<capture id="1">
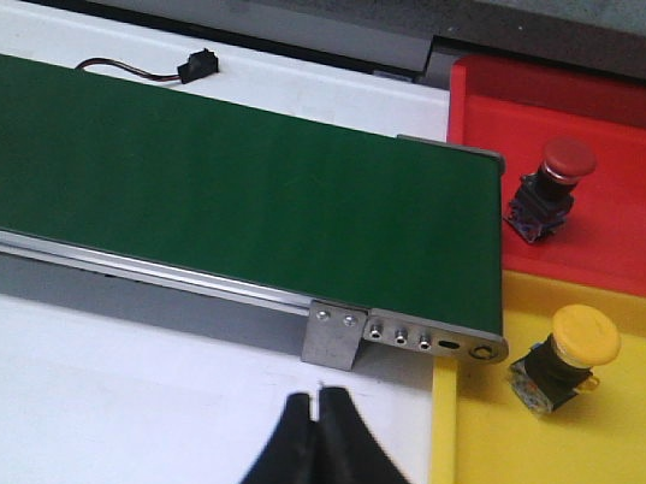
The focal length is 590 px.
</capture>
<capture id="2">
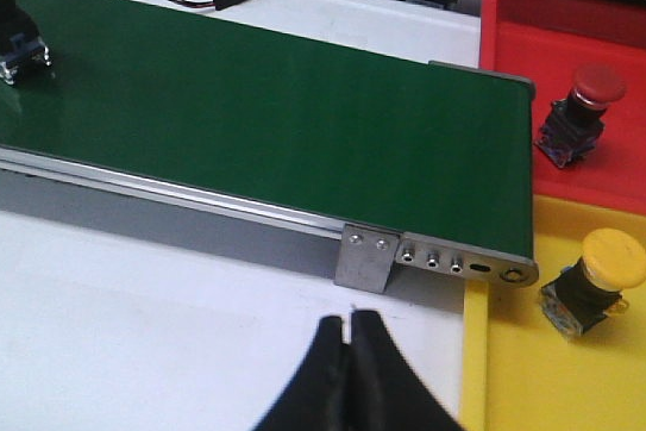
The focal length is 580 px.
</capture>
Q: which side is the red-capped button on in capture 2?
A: Right.
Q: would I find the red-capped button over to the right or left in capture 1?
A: Right.
